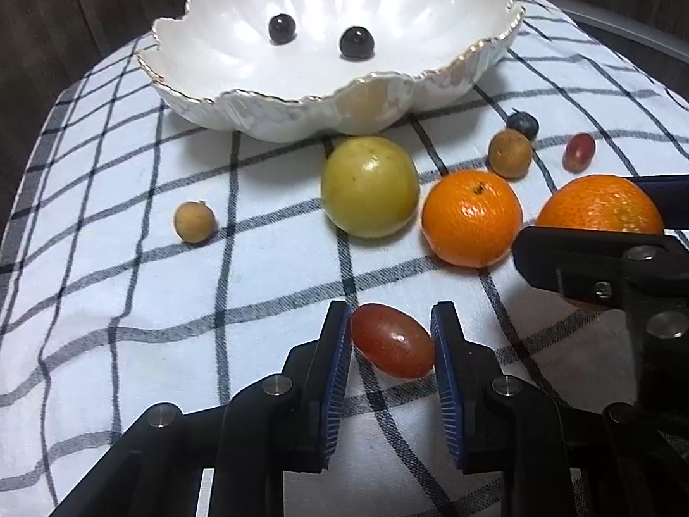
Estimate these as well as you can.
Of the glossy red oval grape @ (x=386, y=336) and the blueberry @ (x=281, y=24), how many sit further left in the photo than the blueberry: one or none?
none

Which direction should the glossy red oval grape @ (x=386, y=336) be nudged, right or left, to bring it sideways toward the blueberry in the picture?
left

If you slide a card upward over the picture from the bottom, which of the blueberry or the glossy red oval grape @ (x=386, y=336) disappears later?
the blueberry

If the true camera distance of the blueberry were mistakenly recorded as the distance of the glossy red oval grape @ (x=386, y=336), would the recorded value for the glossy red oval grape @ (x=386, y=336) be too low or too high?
too high

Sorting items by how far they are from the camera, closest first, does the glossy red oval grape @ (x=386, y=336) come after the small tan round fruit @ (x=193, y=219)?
no

